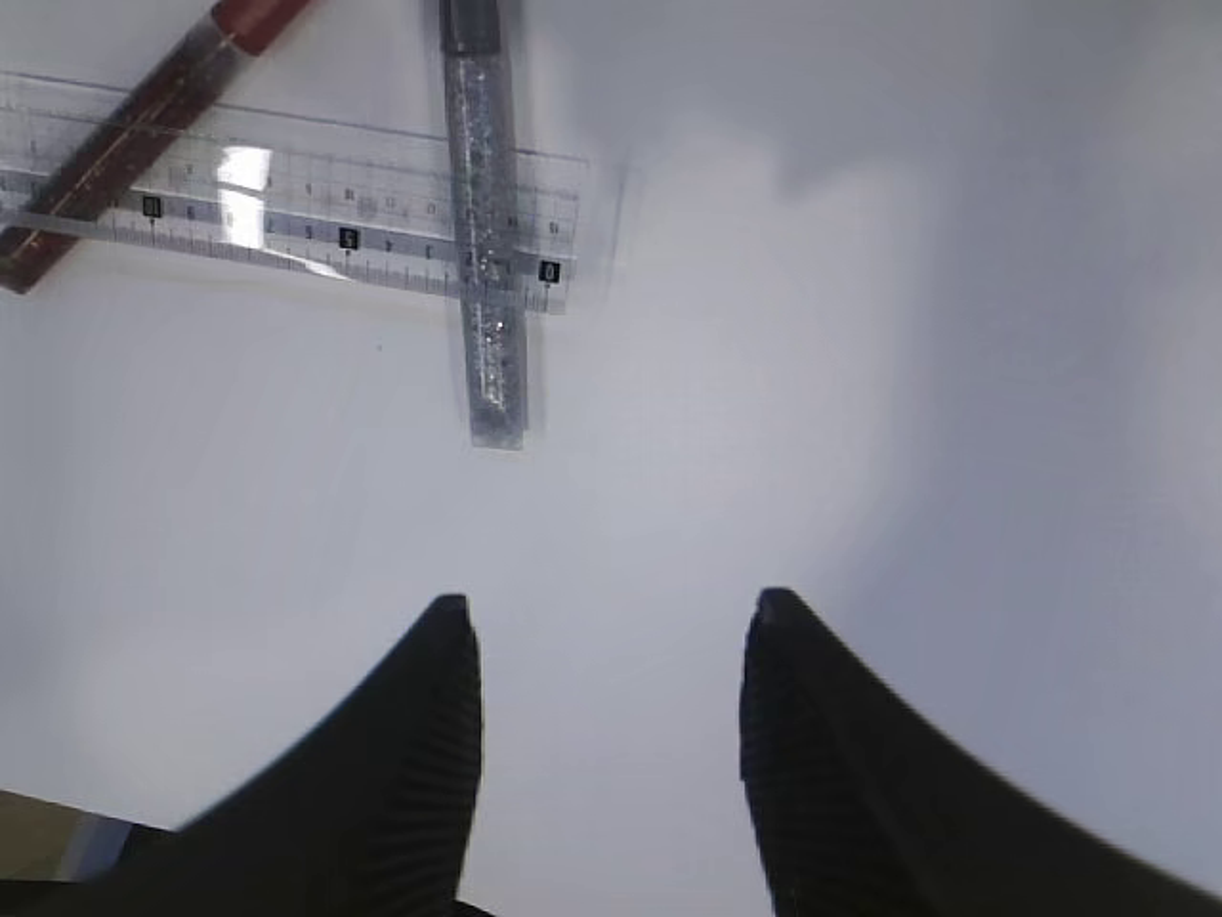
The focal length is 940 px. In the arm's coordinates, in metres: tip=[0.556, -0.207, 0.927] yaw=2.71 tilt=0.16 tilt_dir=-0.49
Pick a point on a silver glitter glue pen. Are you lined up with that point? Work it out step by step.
Silver glitter glue pen: pixel (482, 153)
Going straight down, the gripper lands at: (677, 317)
Error right in the image ≈ -0.047 m
Error up in the image ≈ 0.041 m
Image right, in the arm's axes = (cos(yaw), sin(yaw)) = (cos(2.71), sin(2.71)) = (-0.908, 0.418)
Image up, in the arm's axes = (-sin(yaw), cos(yaw)) = (-0.418, -0.908)
Move = error right × image right + error up × image up = -0.047 × (-0.908, 0.418) + 0.041 × (-0.418, -0.908) = (0.026, -0.057) m
Goal = tip + move = (0.556, -0.207) + (0.026, -0.057) = (0.582, -0.264) m
Distance to move = √(0.026² + (-0.057)²) = 0.063 m
Lined up (within 0.02 m)? 0.063 ≥ 0.02, so no
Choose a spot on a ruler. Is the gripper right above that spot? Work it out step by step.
Ruler: pixel (264, 190)
Going straight down, the gripper lands at: (677, 317)
Error right in the image ≈ -0.102 m
Error up in the image ≈ 0.030 m
Image right, in the arm's axes = (cos(yaw), sin(yaw)) = (cos(2.71), sin(2.71)) = (-0.908, 0.418)
Image up, in the arm's axes = (-sin(yaw), cos(yaw)) = (-0.418, -0.908)
Move = error right × image right + error up × image up = -0.102 × (-0.908, 0.418) + 0.030 × (-0.418, -0.908) = (0.080, -0.070) m
Goal = tip + move = (0.556, -0.207) + (0.080, -0.070) = (0.636, -0.277) m
Distance to move = √(0.080² + (-0.070)²) = 0.106 m
Lined up (within 0.02 m)? 0.106 ≥ 0.02, so no
